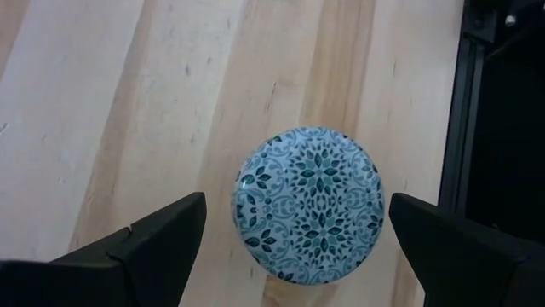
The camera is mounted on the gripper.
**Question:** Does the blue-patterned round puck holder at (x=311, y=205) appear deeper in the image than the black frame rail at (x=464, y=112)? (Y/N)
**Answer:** N

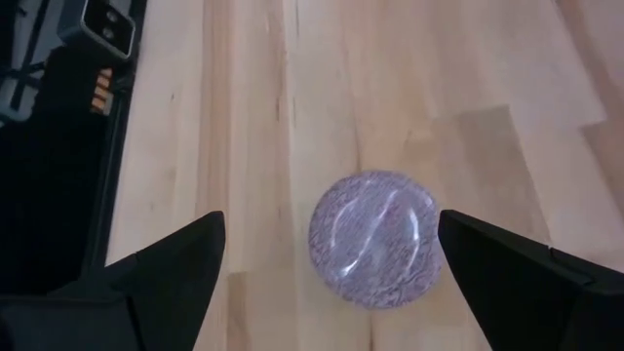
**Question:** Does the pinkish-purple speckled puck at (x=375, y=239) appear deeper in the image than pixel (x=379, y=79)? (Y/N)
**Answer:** N

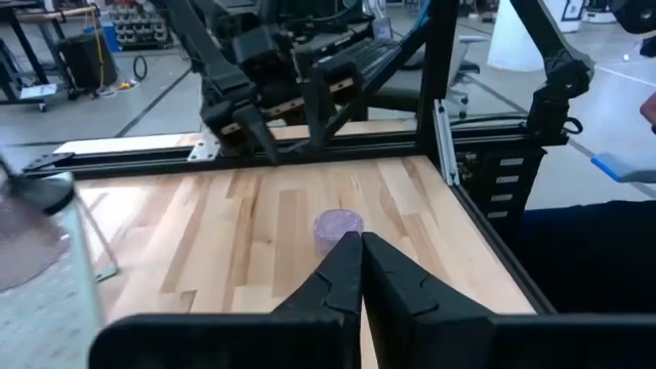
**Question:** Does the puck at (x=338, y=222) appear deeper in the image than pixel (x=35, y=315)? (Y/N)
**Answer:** Y

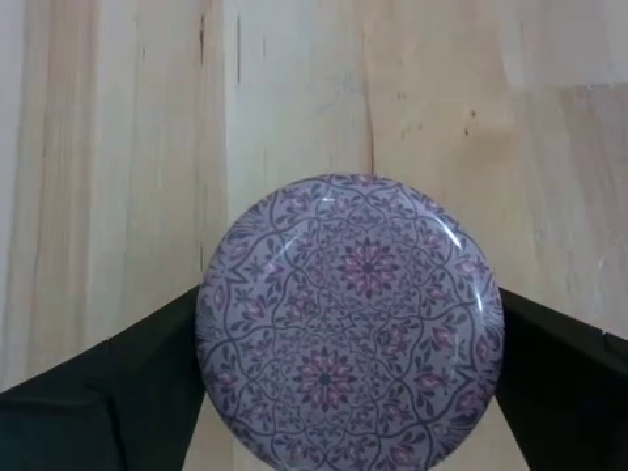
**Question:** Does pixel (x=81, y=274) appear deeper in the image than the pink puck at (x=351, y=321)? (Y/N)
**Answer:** Y

